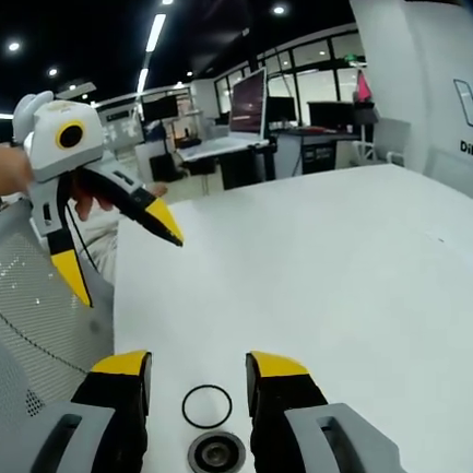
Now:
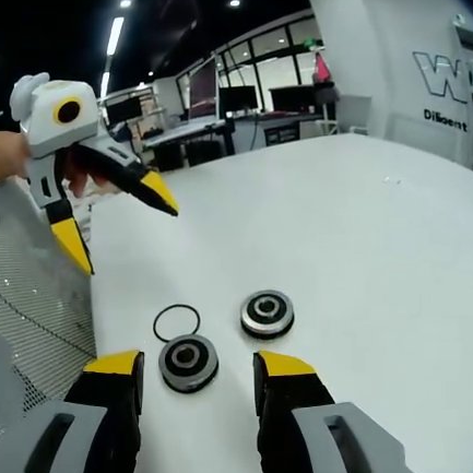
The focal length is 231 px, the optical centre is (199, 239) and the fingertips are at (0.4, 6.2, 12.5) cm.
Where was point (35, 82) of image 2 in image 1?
[38, 102]
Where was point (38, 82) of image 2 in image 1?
[41, 102]
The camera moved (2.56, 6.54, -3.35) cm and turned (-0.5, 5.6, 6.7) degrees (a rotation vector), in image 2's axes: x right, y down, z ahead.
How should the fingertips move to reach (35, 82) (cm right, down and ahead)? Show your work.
In image 1: (38, 102)
Lens distortion: too large to triangulate
Depth by eye: about 14.0 cm
Right of the camera: about -15.7 cm
Down from the camera: about -15.1 cm
Offset = (right, down, depth) - fingertips = (-15.7, -15.1, 14.0) - (0.4, 6.2, 12.5) = (-16.1, -21.3, 1.5) cm
Between the fingers? no
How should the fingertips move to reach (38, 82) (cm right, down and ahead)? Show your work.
In image 1: (41, 102)
Lens distortion: too large to triangulate
Depth by eye: about 14.4 cm
Right of the camera: about -15.6 cm
Down from the camera: about -15.3 cm
Offset = (right, down, depth) - fingertips = (-15.6, -15.3, 14.4) - (0.4, 6.2, 12.5) = (-16.0, -21.5, 1.9) cm
Between the fingers? no
